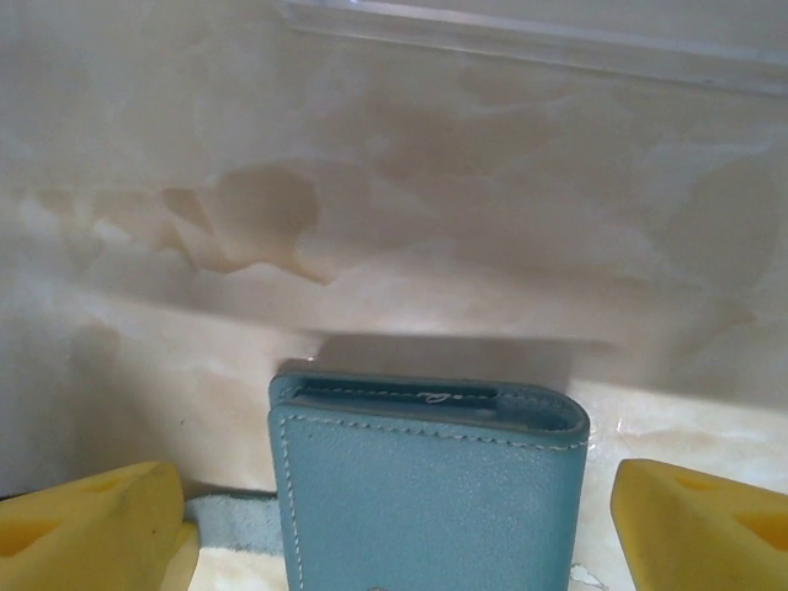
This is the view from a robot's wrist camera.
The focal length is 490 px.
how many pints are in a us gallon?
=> there are 8 pints in a us gallon.
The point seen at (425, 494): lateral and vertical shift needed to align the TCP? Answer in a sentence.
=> Slide 0.6 cm right and 1.4 cm down.
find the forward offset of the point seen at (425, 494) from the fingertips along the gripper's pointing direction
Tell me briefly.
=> 1.0 cm more.
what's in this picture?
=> a teal stitched case that looks like a wallet sits on a shiny beige marbled surface between two yellow gripper fingers.
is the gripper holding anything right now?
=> doesn't look like it's holding anything
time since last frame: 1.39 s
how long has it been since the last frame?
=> it's been 1.39 s since the last frame.
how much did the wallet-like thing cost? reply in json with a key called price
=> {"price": "can't tell from the photo"}
